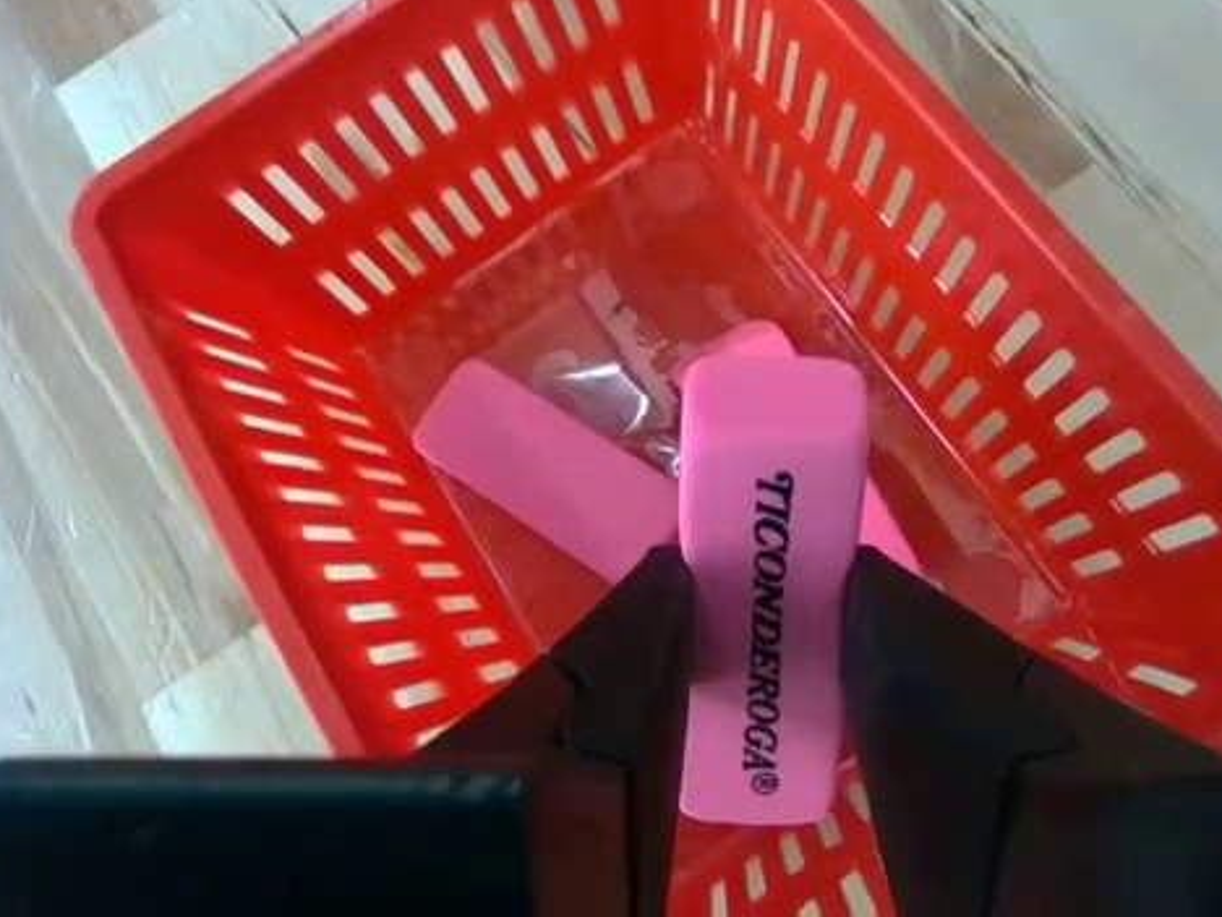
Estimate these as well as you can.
Q: Tell me how far it is between the red basket near (236, 199) and the pink eraser near (761, 607).
A: Approximately 112 millimeters.
